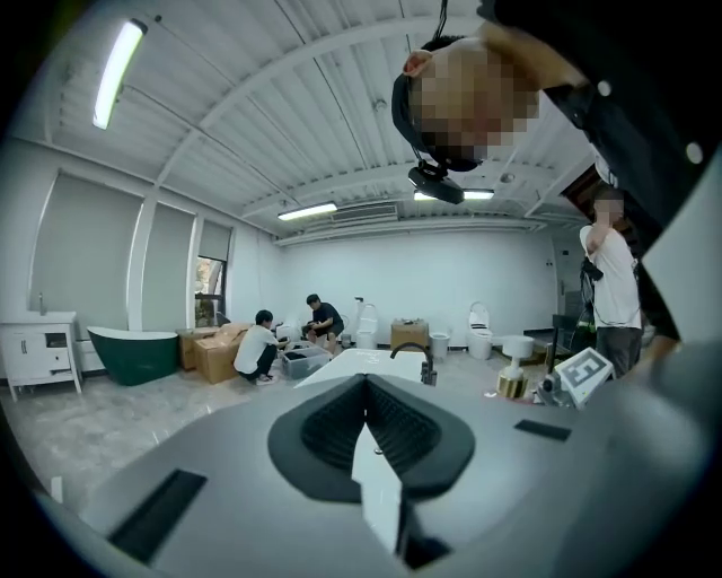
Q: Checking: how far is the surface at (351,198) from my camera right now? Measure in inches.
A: Depth: 112.1 in.
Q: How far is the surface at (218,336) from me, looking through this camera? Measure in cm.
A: Approximately 196.8 cm.
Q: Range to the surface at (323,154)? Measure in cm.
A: Roughly 179.5 cm.
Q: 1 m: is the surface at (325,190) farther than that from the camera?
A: Yep
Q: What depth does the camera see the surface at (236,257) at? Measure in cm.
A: Looks like 307.7 cm.
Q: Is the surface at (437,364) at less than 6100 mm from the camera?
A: Yep
